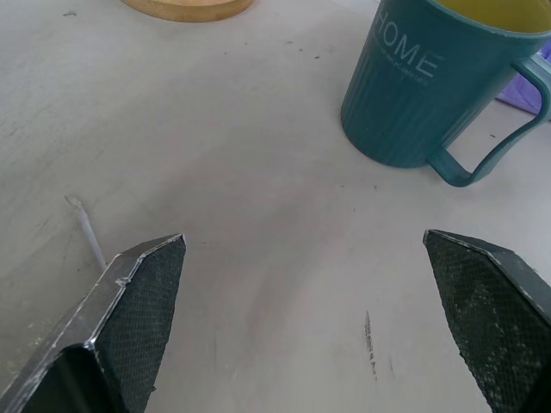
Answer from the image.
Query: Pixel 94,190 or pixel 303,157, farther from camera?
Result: Pixel 303,157 is the more distant one.
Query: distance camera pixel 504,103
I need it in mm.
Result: About 265 millimetres from the camera.
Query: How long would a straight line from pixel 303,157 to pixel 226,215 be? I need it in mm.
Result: Just about 63 millimetres.
